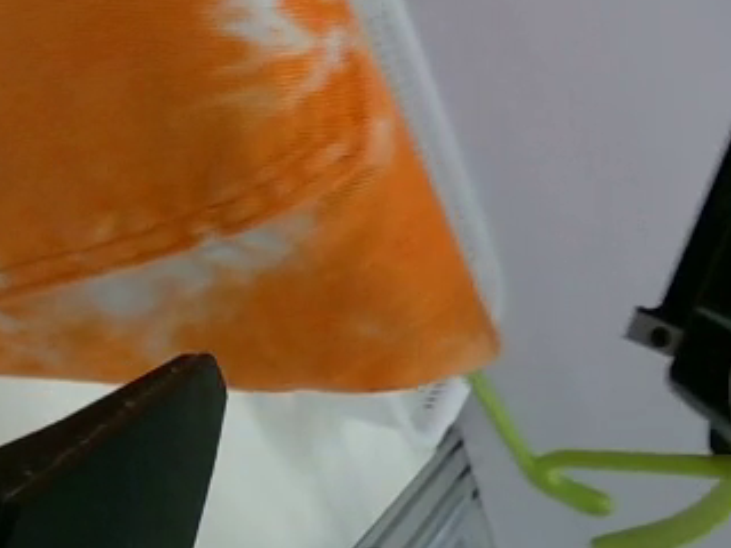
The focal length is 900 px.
### Looking at the gripper, is the orange cloth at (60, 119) off to its left or its right?
[A] left
[B] right
[A] left

### Is the gripper going to be short of the orange cloth even after moving 2cm in the direction it points?
[A] Yes
[B] No
[A] Yes

